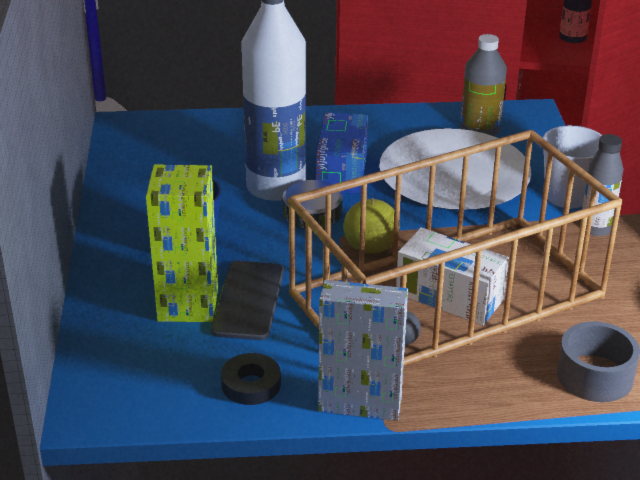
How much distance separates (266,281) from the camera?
160.1 centimetres

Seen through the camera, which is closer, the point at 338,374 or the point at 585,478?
the point at 338,374

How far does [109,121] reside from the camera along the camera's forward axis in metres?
1.955

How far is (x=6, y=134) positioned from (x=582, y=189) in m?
0.857

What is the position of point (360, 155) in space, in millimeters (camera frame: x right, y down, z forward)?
(58, -122, 1747)

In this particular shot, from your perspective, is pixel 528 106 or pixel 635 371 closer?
pixel 635 371

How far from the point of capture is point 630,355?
56.98 inches

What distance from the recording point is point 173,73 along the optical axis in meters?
4.083

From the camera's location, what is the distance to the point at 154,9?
449.0 centimetres

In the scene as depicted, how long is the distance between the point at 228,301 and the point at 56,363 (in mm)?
232

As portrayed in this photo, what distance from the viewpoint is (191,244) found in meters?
1.473

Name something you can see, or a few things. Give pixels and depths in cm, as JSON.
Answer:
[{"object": "plate", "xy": [452, 169], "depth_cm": 183.6}, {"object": "bottle", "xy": [608, 176], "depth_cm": 164.5}]

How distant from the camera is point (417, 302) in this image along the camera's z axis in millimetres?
1579

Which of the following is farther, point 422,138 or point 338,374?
point 422,138

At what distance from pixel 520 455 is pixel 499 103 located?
1035 millimetres

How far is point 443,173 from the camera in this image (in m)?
1.827

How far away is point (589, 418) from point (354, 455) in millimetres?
1294

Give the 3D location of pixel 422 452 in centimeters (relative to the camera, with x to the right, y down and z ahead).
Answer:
(22.4, 46.5, 266.0)
